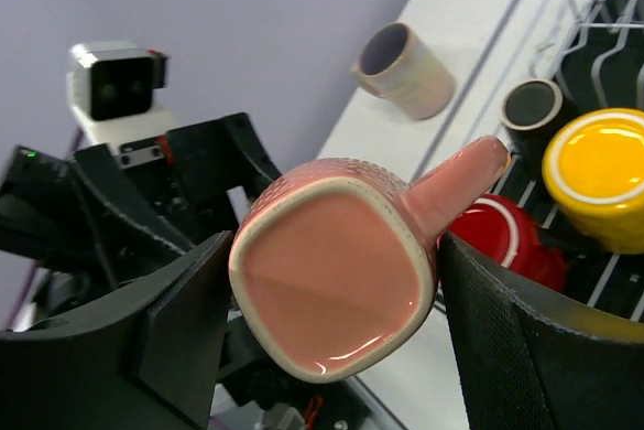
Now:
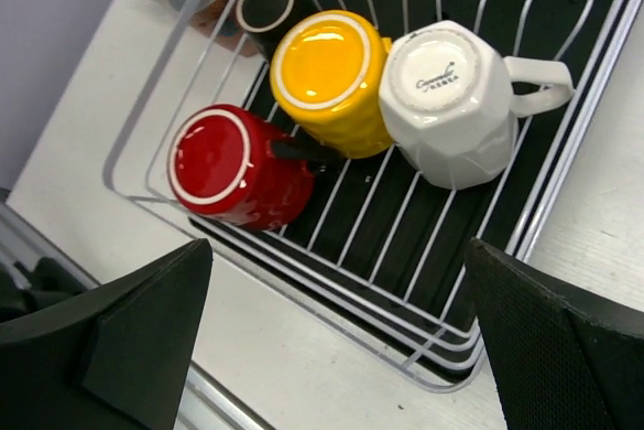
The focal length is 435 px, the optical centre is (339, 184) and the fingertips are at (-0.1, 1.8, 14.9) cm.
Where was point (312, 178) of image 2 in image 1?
[570, 270]
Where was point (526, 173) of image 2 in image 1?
out of view
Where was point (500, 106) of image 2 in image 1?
out of view
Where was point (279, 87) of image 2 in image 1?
[555, 181]
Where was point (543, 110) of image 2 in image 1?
out of view
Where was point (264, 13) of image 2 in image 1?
[530, 113]
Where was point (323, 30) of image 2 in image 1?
[605, 127]
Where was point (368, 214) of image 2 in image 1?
out of view
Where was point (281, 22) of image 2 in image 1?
[549, 121]
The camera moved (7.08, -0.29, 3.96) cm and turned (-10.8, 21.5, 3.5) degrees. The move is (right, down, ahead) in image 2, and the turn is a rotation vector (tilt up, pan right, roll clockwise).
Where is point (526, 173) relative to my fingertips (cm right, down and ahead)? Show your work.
In image 1: out of view, so can't triangulate
Estimated depth ≈ 31.8 cm
Right of the camera = (x - centre x) * depth / focal length = (526 - 339) * 31.8 / 435 = 13.7 cm
Down from the camera = (y - centre y) * depth / focal length = (173 - 184) * 31.8 / 435 = -0.8 cm
From the fingertips = (right, down, depth) - fingertips = (13.7, -0.8, 31.8) - (-0.1, 1.8, 14.9) = (13.8, -2.6, 16.9) cm
If I closed now, would that point be between the fingertips? no
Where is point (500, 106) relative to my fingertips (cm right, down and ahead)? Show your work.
In image 1: out of view, so can't triangulate
Estimated depth ≈ 23.3 cm
Right of the camera = (x - centre x) * depth / focal length = (500 - 339) * 23.3 / 435 = 8.6 cm
Down from the camera = (y - centre y) * depth / focal length = (106 - 184) * 23.3 / 435 = -4.2 cm
From the fingertips = (right, down, depth) - fingertips = (8.6, -4.2, 23.3) - (-0.1, 1.8, 14.9) = (8.7, -6.0, 8.4) cm
If I closed now, would that point be between the fingertips? no
